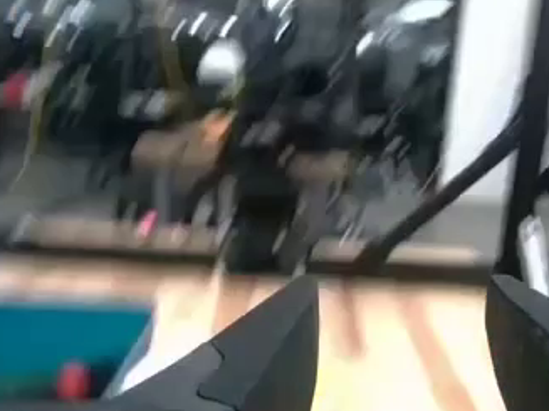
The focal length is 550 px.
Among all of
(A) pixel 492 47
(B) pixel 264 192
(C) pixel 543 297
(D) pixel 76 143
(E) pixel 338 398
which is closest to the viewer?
(C) pixel 543 297

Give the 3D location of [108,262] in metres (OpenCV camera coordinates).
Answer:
(-0.222, 0.078, 0.784)

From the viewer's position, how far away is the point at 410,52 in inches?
148.49

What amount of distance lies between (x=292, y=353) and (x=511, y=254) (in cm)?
73.1

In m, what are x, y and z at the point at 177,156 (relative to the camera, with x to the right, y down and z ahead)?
(-0.334, -0.172, 1.999)

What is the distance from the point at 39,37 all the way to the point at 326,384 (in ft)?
13.193

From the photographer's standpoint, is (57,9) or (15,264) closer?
(15,264)

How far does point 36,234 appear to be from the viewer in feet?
2.806

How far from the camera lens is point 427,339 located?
0.594 metres

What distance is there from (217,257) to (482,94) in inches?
134.12

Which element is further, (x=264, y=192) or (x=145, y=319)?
(x=264, y=192)

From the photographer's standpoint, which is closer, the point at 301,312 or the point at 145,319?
the point at 301,312

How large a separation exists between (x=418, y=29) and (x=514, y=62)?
715 mm

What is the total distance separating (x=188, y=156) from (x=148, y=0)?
7.215 ft

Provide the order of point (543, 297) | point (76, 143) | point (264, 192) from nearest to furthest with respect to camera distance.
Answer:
point (543, 297) → point (264, 192) → point (76, 143)

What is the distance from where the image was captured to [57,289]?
69.2cm

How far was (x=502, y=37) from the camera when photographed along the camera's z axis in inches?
141.68

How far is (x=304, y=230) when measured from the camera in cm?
76.9

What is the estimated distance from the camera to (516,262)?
28.58 inches

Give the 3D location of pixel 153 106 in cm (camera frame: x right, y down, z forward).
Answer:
(-79.9, -67.2, 385.2)

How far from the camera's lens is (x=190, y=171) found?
80.95 inches

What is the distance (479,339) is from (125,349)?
0.377 m

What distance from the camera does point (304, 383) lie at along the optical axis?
8.9 cm
